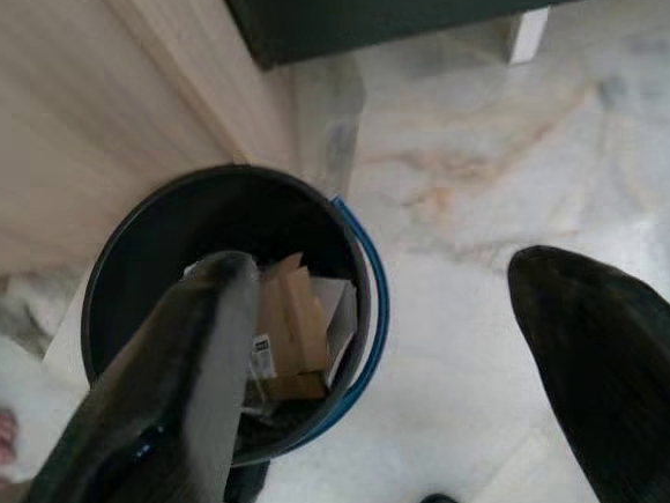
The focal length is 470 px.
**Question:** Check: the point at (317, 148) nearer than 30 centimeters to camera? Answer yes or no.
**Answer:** no

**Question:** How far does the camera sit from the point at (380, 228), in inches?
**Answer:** 28.7 inches

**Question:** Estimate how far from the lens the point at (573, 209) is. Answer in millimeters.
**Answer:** 696 millimeters

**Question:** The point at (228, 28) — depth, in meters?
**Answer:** 0.461 meters

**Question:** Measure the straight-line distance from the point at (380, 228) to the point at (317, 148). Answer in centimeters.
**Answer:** 18.3 centimeters

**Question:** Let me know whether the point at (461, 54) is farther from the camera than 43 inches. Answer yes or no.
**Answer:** no

